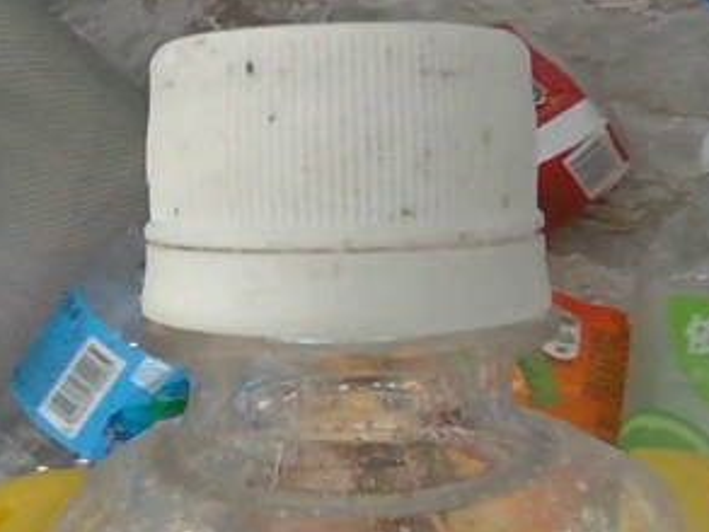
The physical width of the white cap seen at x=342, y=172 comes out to 3.3 centimetres.
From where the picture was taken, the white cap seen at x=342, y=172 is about 7.2 centimetres away.
